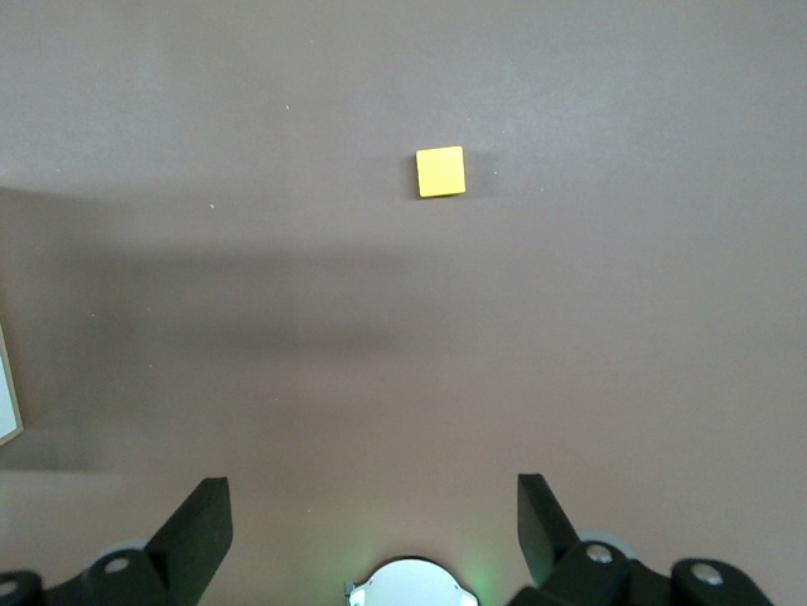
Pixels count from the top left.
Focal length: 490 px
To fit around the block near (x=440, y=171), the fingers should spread 0.06 meters.
